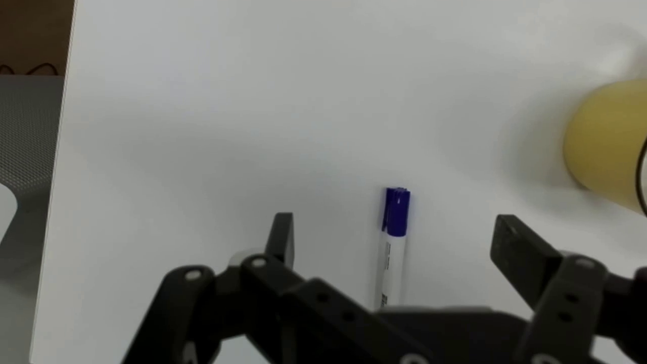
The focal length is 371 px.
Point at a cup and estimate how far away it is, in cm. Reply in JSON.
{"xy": [605, 144], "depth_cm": 23.0}
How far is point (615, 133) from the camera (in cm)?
22.0
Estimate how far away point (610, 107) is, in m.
0.236
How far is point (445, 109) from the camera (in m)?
0.281
